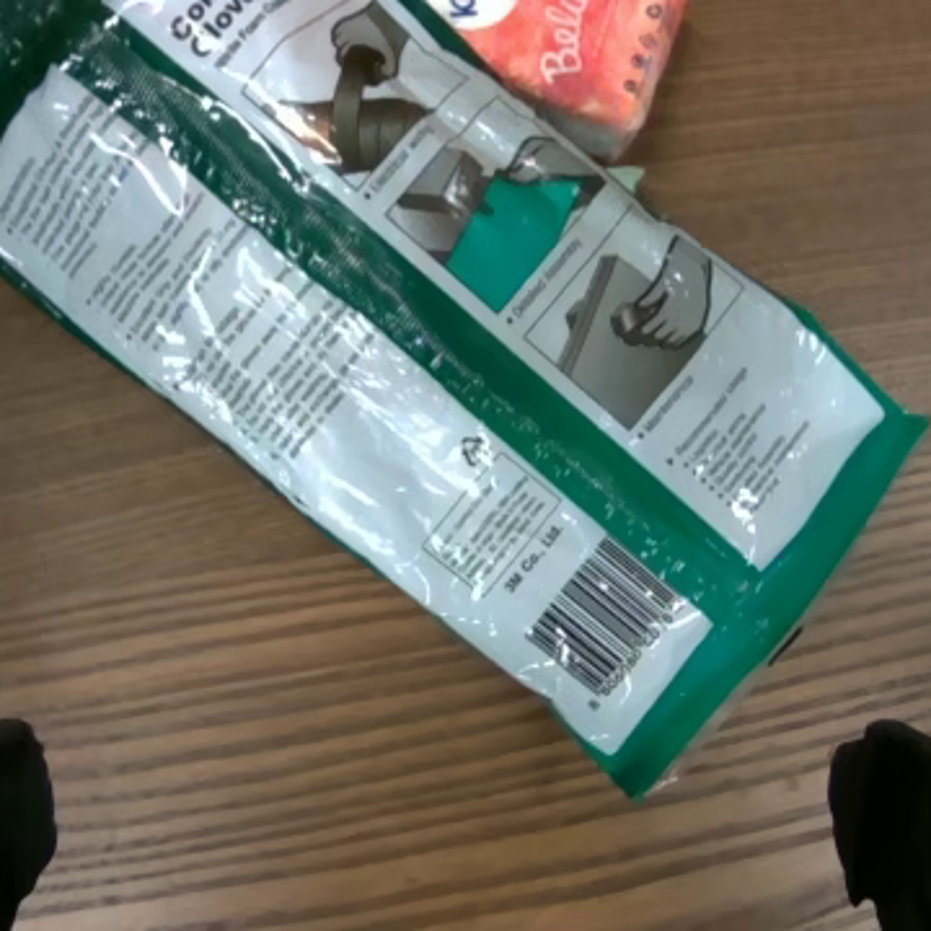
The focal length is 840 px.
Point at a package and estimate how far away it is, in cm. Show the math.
Location: (583, 435)
Edge pixels: (252, 464), (537, 119)
Apparent size = sqrt((537 - 252)^2 + (464 - 119)^2) = 447 px
True size: about 12.0 cm
Depth = focal length * true size / apparent size = 840 * 12.0 / 447 = 22.6 cm
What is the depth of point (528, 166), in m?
0.220
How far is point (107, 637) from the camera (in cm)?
24.4
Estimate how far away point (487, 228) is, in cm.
21.7
